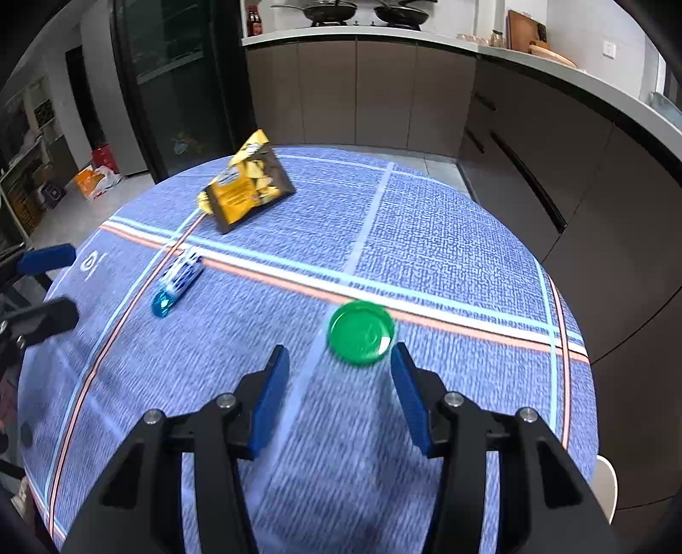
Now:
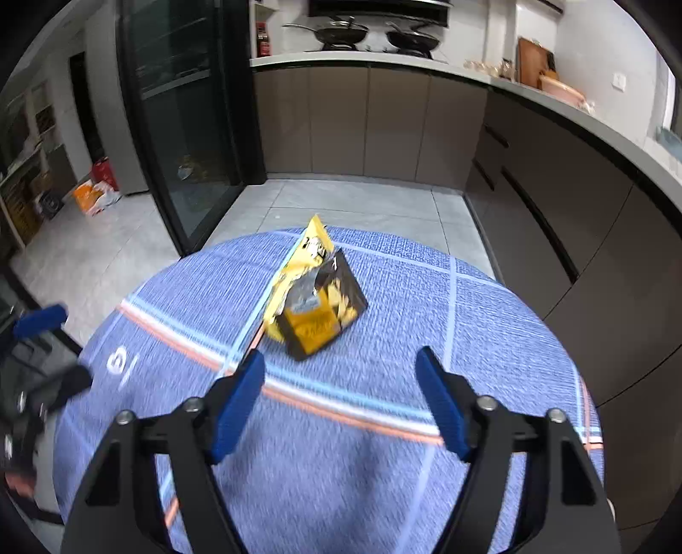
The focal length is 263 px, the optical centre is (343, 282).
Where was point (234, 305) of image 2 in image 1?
[186, 204]
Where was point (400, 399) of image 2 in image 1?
[307, 257]
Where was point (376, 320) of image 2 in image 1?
[300, 201]
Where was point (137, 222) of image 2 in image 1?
hidden
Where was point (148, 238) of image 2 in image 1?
hidden
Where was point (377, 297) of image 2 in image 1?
[306, 186]
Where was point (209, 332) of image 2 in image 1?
[162, 225]
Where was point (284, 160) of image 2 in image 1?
[278, 133]
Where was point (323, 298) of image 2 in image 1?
[242, 170]
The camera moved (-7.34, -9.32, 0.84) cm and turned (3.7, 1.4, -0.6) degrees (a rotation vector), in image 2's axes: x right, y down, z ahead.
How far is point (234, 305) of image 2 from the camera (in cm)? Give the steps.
Match in image 1: (186, 204)
Lens distortion: too large to triangulate
Depth by eye ≈ 23.4 cm
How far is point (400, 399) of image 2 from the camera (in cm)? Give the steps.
Match in image 1: (307, 257)
Lens distortion: too large to triangulate
Depth by eye ≈ 18.0 cm
